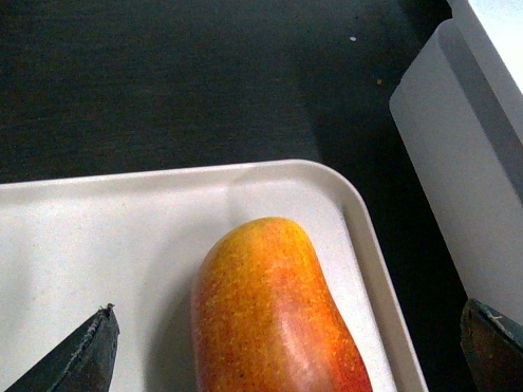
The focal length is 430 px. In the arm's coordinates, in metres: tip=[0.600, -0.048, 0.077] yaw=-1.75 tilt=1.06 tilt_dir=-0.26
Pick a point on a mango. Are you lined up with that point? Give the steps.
Mango: pixel (277, 346)
Where the gripper would land if lowered vertically: (267, 349)
Offset right in the image: about 0.003 m
Offset up in the image: about 0.001 m
Image right, in the arm's axes = (cos(yaw), sin(yaw)) = (cos(-1.75), sin(-1.75)) = (-0.178, -0.984)
Image up, in the arm's axes = (-sin(yaw), cos(yaw)) = (0.984, -0.178)
Move = offset right * image right + offset up * image up = 0.003 * (-0.178, -0.984) + 0.001 * (0.984, -0.178) = (0.000, -0.003) m
New position = tip + move = (0.600, -0.048) + (0.000, -0.003) = (0.600, -0.051) m
Length of the move = sqrt(0.000^2 + (-0.003)^2) = 0.003 m
Lined up (within 0.02 m)? 0.003 < 0.02, so yes
